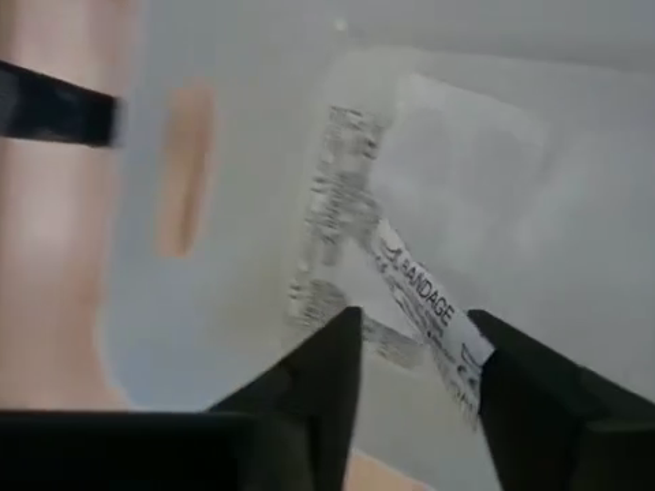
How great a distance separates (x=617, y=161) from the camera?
0.130 meters

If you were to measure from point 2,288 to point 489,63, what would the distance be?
0.338m

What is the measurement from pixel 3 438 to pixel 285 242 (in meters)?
0.147

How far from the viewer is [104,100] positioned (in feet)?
0.791

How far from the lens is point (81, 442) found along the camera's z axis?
3.7cm

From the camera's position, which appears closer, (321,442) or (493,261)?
(321,442)

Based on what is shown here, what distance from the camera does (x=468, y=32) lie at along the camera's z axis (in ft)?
0.483

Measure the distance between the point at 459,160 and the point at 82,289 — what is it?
23.6 centimetres

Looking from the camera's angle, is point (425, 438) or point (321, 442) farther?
point (425, 438)

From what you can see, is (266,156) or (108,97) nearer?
(266,156)

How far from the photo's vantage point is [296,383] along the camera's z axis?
6.7 cm

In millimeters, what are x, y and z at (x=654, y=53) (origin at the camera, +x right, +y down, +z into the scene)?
(97, -57, 121)

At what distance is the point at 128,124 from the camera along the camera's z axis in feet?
0.818

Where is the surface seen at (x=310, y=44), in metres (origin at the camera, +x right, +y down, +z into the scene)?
(-0.007, -0.086, 0.190)

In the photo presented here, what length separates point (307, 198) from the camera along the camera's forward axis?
180 millimetres

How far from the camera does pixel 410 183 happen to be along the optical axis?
16.0cm

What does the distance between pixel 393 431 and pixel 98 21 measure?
0.261m
